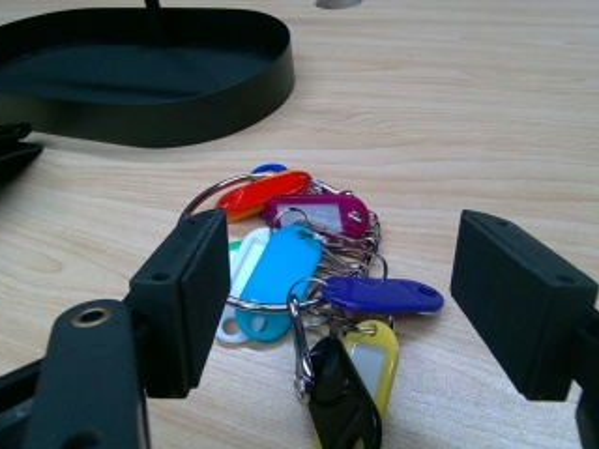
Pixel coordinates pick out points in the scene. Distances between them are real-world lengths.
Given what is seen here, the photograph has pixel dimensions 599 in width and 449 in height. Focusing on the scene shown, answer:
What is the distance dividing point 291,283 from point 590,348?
10.2 centimetres

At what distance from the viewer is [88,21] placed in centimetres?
38.8

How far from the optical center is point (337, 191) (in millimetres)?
199

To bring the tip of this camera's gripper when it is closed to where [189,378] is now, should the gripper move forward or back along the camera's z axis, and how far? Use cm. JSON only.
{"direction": "back", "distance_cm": 3.7}

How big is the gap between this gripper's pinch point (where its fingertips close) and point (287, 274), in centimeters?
4.7

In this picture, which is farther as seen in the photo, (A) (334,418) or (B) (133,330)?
(A) (334,418)

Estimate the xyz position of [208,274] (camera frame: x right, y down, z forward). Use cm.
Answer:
(-1.9, 1.1, 8.7)

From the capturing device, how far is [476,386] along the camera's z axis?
0.131 meters

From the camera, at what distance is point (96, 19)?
38.5 centimetres

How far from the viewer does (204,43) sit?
14.14 inches

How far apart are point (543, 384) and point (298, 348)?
2.95 inches

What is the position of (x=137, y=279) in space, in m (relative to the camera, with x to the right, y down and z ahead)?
(-0.028, 0.010, 0.071)

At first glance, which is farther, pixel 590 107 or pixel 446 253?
pixel 590 107

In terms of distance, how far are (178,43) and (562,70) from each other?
0.310m

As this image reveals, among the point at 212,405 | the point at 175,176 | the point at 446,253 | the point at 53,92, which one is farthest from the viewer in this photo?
the point at 53,92

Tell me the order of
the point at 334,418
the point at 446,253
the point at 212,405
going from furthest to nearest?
the point at 446,253 > the point at 212,405 > the point at 334,418

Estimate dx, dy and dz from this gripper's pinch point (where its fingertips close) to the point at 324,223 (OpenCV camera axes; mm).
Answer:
(-1, -7, 58)

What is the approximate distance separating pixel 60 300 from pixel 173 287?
0.135 metres

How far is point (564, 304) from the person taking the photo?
6.6 cm

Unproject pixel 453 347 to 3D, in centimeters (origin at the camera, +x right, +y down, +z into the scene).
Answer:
(5.4, 4.3, 14.2)

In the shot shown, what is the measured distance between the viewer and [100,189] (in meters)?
0.230

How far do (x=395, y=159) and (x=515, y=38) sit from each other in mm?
189

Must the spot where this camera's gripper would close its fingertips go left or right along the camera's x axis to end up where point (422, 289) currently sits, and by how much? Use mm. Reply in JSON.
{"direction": "right", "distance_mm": 35}

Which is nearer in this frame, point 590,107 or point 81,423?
point 81,423

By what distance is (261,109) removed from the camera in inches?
10.24

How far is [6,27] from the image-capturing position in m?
0.373

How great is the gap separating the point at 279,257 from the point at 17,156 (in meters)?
0.212
